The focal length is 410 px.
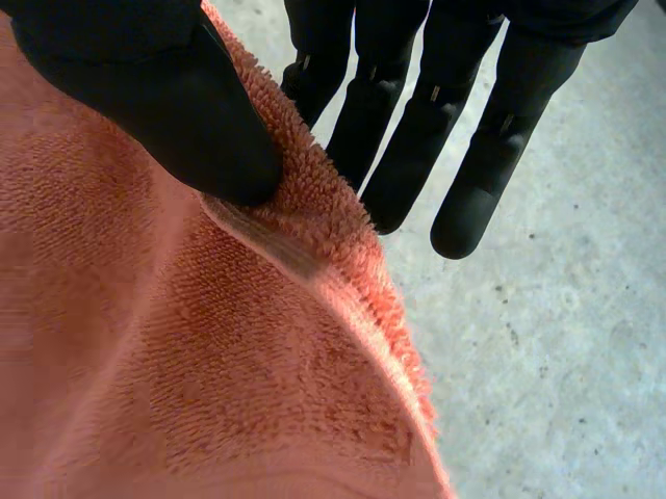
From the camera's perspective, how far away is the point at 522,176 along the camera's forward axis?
29.51 inches

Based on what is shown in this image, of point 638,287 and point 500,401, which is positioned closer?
point 500,401

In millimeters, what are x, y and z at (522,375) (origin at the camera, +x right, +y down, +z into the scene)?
(305, 205, 642)

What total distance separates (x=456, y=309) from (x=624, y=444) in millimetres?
367

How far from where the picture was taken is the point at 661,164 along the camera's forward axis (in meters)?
0.872

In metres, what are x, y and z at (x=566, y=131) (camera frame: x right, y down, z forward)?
(0.476, -0.230, 0.815)

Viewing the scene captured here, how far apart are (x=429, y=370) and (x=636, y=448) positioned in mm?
398

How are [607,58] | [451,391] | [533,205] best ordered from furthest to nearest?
[607,58]
[533,205]
[451,391]

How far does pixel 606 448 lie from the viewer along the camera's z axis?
2.143 ft

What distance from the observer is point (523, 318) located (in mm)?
669

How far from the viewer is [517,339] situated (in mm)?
656

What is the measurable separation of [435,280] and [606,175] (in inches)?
18.52

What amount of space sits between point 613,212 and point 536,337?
329 mm

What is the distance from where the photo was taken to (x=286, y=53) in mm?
659

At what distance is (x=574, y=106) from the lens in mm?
841

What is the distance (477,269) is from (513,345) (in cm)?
13.3

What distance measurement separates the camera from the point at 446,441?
57.9cm

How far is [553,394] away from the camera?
0.650 metres

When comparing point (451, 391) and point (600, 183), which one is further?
point (600, 183)

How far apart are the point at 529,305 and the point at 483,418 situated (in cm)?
20.3

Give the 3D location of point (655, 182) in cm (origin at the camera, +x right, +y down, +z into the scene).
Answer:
(68.4, -13.4, 85.2)

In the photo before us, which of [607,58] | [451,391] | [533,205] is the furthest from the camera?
[607,58]

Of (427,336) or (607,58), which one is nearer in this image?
(427,336)
